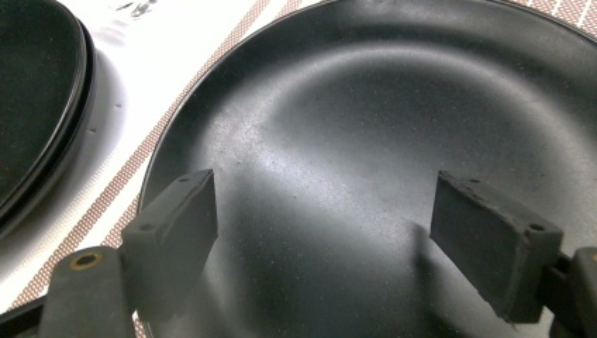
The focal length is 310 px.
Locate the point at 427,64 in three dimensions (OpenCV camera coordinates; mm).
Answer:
(66, -53, 155)

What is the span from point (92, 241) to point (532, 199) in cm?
21.4

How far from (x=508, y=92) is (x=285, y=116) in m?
0.106

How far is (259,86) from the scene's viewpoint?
16.7 cm

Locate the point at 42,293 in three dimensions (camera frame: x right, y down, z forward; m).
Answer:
(-0.134, 0.066, 0.160)

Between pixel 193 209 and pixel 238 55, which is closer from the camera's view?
pixel 193 209

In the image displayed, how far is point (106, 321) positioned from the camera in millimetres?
47

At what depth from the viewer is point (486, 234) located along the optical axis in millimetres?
72

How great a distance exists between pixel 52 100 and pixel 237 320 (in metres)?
0.174

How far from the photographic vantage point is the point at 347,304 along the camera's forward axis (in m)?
0.121

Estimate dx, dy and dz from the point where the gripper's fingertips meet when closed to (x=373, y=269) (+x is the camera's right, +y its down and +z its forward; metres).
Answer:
(0.022, 0.035, 0.012)

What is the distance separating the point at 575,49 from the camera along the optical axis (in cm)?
12.6

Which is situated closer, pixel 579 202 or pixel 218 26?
pixel 579 202

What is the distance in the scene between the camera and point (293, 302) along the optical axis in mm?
125

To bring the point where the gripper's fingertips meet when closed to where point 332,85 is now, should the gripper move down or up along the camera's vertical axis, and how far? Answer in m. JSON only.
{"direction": "up", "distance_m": 0.051}

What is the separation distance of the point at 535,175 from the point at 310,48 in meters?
0.122

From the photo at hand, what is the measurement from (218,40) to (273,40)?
0.203 feet

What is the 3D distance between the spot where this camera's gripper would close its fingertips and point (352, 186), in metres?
0.033

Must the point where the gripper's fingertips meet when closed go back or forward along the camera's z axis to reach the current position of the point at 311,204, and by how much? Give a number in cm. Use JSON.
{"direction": "forward", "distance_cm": 2.9}

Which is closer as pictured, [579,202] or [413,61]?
[579,202]

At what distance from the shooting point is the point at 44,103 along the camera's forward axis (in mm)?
190

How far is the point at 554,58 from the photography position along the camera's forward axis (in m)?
0.131

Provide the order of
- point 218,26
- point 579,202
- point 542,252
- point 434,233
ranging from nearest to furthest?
1. point 542,252
2. point 434,233
3. point 579,202
4. point 218,26

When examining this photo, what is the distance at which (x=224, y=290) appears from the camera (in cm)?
13.0

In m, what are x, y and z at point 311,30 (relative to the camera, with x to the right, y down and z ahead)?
(0.008, -0.075, 0.166)

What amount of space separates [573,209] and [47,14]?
31.3 cm

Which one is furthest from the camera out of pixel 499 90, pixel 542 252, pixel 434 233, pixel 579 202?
pixel 499 90
